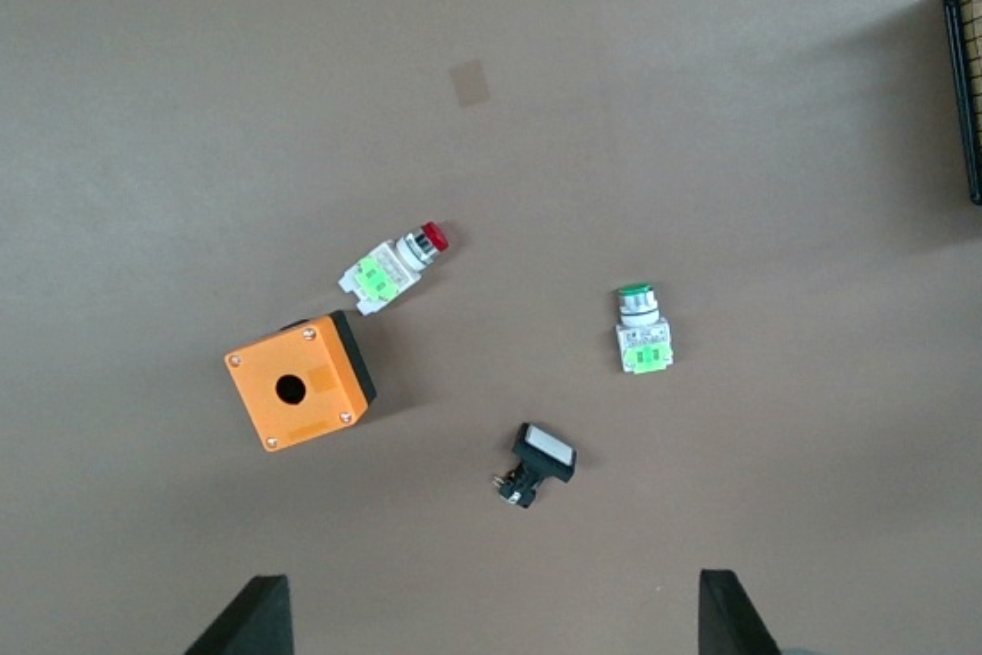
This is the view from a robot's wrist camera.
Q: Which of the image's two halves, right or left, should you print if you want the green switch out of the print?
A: left
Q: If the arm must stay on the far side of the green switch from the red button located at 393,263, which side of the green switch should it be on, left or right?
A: right
